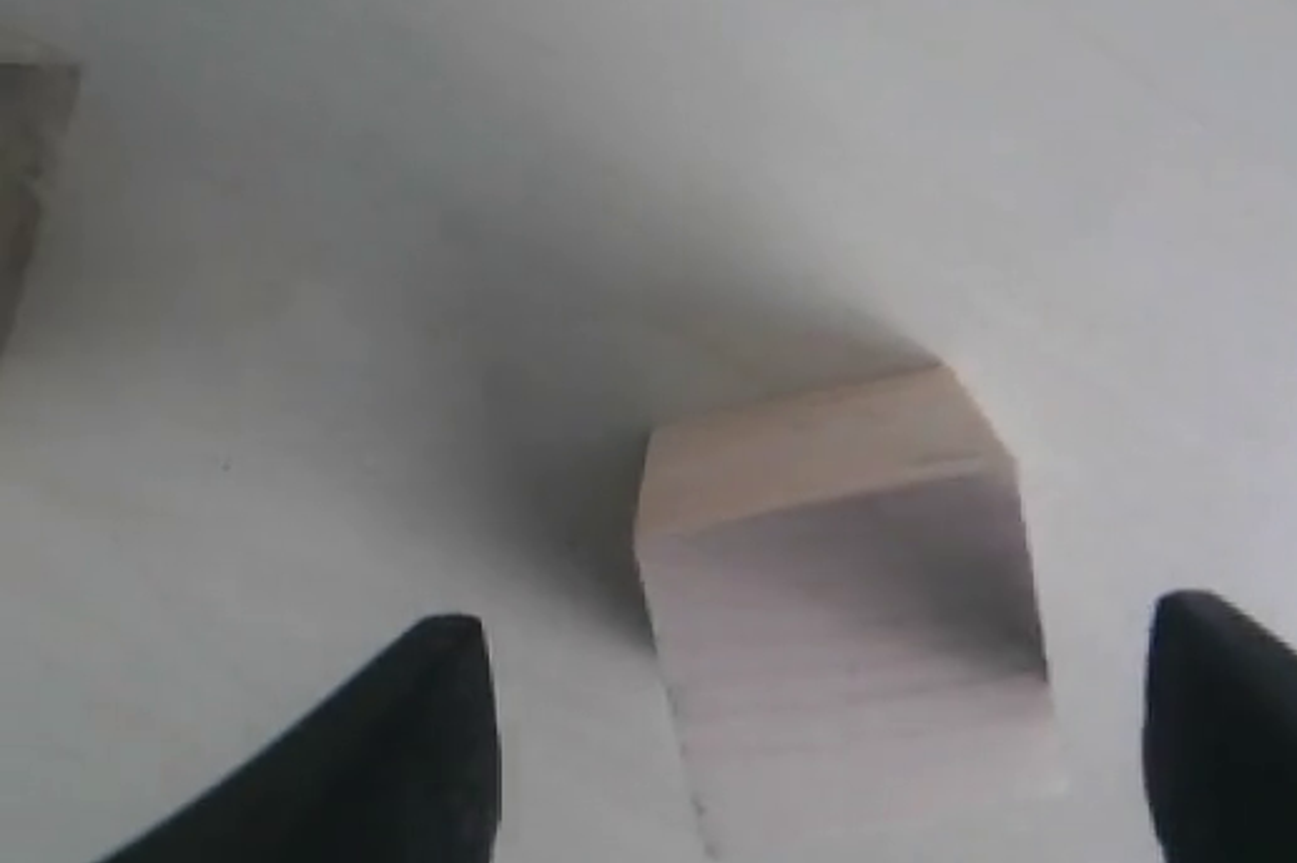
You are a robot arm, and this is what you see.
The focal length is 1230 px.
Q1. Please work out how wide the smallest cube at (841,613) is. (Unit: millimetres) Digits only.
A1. 39

